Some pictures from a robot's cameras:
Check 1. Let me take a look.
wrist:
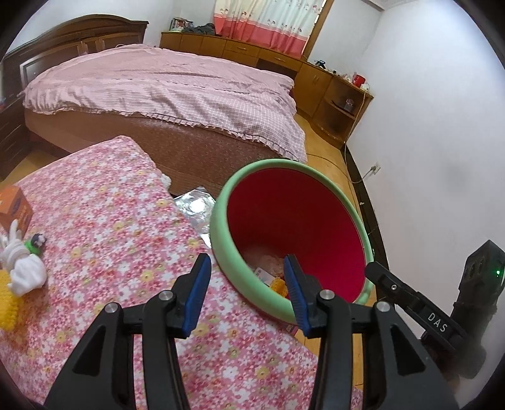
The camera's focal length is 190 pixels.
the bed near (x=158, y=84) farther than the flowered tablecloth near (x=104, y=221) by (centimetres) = 45.7
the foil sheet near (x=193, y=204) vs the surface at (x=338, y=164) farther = surface at (x=338, y=164)
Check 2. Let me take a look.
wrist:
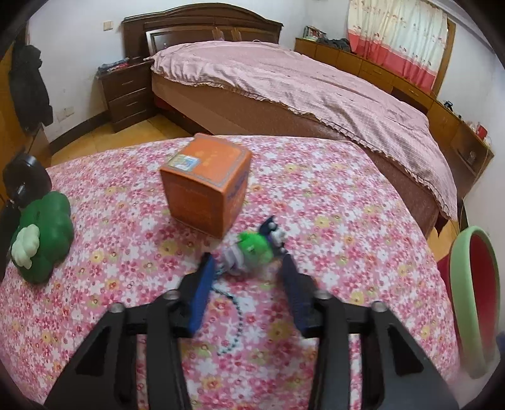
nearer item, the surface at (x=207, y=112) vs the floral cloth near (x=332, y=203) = floral cloth near (x=332, y=203)
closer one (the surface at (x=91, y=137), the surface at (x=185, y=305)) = surface at (x=185, y=305)
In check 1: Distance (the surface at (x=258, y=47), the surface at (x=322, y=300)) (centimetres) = 301.5
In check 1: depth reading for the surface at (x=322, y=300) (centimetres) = 7.2
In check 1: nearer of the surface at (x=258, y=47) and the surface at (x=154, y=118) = surface at (x=154, y=118)
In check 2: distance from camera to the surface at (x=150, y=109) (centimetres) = 129.9
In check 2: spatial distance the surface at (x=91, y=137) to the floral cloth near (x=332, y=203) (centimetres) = 184.7
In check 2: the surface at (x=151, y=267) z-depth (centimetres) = 11.3
